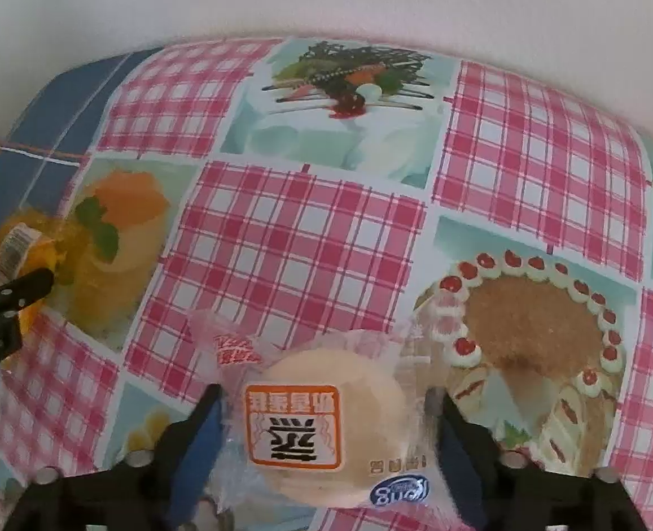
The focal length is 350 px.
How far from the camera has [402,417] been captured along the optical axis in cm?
9.2

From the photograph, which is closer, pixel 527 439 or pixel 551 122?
pixel 527 439

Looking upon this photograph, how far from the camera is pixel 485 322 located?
132 millimetres

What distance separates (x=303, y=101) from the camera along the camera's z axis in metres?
0.17

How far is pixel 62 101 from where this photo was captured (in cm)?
28.6

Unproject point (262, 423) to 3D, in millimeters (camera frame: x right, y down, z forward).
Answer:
(-19, 45, 92)

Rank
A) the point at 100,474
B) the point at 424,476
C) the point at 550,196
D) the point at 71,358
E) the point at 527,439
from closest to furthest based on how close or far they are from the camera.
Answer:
the point at 100,474, the point at 424,476, the point at 527,439, the point at 550,196, the point at 71,358

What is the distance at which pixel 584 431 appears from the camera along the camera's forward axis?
107 mm

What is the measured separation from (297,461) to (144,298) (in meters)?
0.12

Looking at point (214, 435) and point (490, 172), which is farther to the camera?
point (490, 172)

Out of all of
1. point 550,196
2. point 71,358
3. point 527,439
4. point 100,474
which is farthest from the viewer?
point 71,358

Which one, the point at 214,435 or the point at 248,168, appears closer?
the point at 214,435

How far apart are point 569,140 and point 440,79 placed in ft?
0.25

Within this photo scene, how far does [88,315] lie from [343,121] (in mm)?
177

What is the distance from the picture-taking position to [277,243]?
158 mm

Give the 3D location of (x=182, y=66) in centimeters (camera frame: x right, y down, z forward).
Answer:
(-10.4, -14.8, 21.0)

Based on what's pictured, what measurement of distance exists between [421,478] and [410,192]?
0.379 ft

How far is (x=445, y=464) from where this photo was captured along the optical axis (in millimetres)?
82

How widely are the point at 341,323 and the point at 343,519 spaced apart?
8.3 centimetres

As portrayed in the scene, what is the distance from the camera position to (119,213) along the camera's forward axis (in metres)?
0.19

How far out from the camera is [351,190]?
156 millimetres

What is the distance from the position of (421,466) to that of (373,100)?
0.538ft

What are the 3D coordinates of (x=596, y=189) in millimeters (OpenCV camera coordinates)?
(136, -42, 135)
